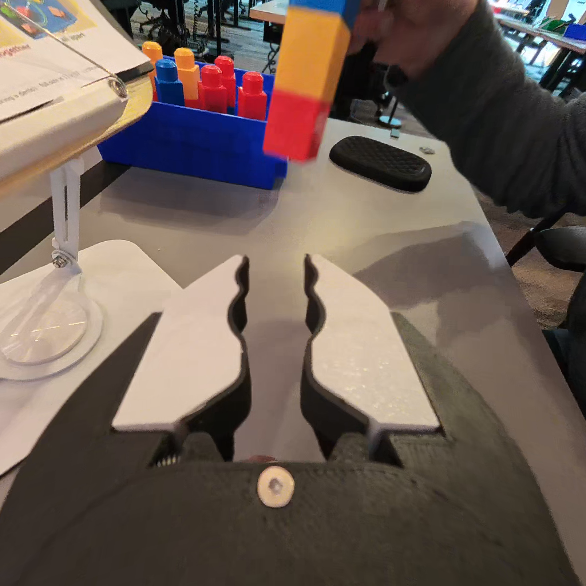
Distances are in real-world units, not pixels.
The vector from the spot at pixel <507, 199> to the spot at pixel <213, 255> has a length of 40 centimeters.
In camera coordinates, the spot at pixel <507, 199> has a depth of 41 centimeters.
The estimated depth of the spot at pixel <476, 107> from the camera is 31 centimeters.
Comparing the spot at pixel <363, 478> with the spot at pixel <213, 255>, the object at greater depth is the spot at pixel <213, 255>.
